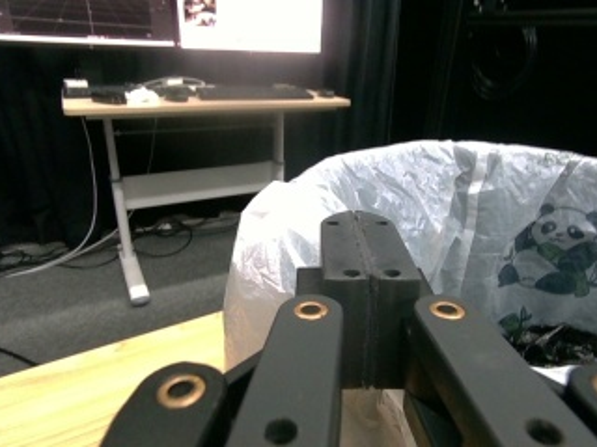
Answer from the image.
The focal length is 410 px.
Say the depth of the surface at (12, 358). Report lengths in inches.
Approximately 49.8 in.
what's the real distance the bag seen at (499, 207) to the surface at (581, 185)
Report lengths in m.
About 0.051 m.
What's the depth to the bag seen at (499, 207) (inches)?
That's 10.6 in.
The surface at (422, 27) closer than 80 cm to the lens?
No
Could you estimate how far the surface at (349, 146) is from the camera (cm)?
232.7 cm, roughly.
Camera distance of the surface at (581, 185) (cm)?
Around 25.4 cm.
